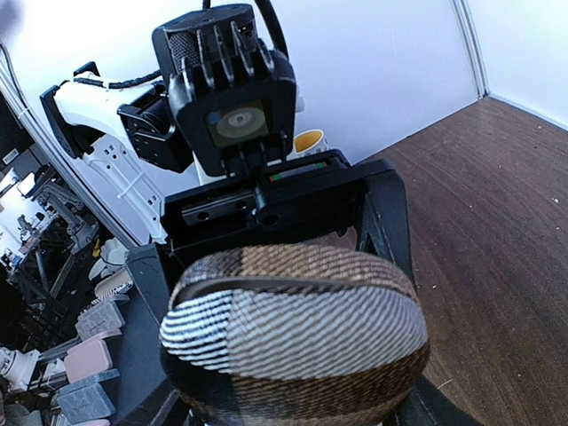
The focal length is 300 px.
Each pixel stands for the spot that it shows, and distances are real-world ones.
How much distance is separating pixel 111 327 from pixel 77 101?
524mm

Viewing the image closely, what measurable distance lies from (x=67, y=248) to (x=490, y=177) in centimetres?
440.6

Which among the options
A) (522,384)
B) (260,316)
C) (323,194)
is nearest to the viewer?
(260,316)

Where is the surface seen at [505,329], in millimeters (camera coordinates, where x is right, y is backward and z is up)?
(242, -258, -132)

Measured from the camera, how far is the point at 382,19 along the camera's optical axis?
0.540 metres

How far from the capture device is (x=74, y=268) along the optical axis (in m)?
3.095

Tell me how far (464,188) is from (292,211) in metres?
0.416

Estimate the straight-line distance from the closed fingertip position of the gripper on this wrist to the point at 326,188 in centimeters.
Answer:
8.0

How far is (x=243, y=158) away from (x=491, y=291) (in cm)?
34.7

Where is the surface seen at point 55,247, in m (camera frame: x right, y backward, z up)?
(-3.040, -3.094, -0.472)

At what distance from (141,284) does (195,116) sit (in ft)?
0.268

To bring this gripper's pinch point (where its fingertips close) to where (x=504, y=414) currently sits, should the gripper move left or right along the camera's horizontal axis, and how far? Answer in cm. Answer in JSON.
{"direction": "right", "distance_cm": 21.0}

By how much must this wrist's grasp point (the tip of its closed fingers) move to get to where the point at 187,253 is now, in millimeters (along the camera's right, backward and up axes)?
(-54, -58, 32)

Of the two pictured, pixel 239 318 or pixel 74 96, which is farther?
pixel 74 96

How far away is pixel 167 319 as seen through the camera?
0.054 metres

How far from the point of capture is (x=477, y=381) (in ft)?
0.773

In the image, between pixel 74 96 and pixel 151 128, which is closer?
pixel 151 128

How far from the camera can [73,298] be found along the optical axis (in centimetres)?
262.9

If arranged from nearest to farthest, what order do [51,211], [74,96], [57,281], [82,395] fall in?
[74,96] → [82,395] → [57,281] → [51,211]

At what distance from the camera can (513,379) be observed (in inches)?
8.42

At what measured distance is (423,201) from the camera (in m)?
0.468

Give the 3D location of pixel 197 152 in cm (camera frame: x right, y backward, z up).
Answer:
(-3.0, -9.5, 1.9)

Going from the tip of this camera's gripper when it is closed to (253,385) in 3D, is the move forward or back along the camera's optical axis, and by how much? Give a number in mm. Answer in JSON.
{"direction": "back", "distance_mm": 45}

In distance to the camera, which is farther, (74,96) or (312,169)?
(74,96)

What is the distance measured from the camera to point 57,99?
0.952 ft

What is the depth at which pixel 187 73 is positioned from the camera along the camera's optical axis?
0.228ft

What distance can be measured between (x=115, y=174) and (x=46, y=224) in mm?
3781
